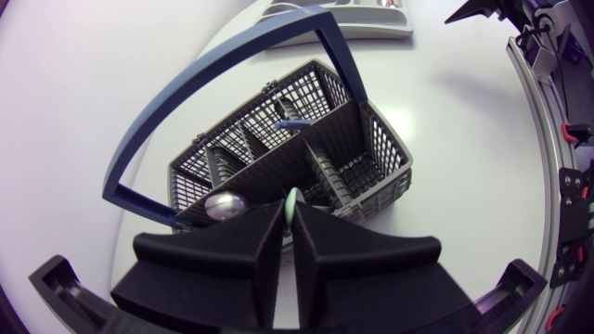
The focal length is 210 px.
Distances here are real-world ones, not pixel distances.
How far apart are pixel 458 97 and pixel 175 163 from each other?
407 millimetres

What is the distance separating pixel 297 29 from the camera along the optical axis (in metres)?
0.095

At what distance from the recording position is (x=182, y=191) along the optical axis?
23.2 cm

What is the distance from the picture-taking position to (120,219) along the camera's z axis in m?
0.446

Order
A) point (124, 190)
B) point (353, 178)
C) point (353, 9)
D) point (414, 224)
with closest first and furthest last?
point (124, 190) < point (414, 224) < point (353, 178) < point (353, 9)

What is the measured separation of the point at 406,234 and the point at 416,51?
30.6cm

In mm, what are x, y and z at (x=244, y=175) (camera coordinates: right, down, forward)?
(-39, 22, 184)

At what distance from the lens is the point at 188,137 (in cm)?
43.7

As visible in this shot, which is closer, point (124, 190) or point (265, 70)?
point (124, 190)

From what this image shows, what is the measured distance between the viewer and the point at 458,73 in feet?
0.806

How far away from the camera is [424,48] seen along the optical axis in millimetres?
292

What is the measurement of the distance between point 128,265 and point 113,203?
1.403 ft

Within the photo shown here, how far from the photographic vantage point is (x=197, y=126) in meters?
0.440

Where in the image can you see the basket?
[377, 147]

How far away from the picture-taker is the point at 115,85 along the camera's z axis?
0.413 m

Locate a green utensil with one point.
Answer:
(291, 200)

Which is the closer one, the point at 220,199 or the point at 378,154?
the point at 220,199

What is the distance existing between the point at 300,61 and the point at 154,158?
16.97 inches

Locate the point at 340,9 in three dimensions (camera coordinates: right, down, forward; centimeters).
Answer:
(11.1, -30.3, 36.6)
